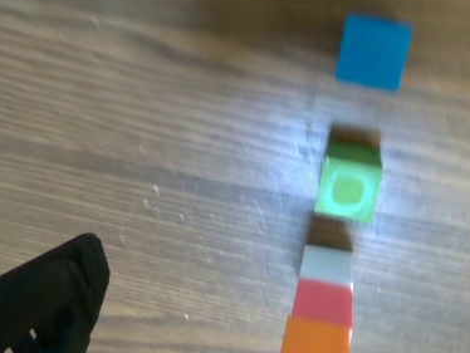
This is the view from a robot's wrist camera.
Is the gripper pointing at the green cube at (352,165) with an error of at most 1.3 cm?
(A) Yes
(B) No

B

To be horizontally centred in the wrist-camera photo, does the blue cube at (377,38) need to move right or left?
(A) right
(B) left

B

Looking at the frame, which way is the green cube at (352,165) from the orange cube at (307,329), up or down?
(A) up
(B) down

A

